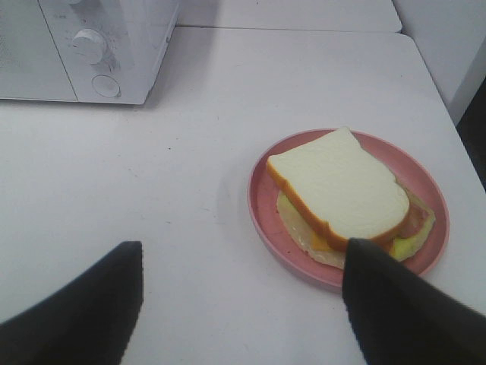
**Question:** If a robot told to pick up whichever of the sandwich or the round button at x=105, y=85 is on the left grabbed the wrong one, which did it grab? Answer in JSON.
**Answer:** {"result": "the sandwich"}

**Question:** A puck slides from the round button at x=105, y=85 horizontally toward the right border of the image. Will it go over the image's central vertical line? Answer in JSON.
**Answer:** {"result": "yes"}

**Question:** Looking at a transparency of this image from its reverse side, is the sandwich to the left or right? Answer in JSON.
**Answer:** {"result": "left"}

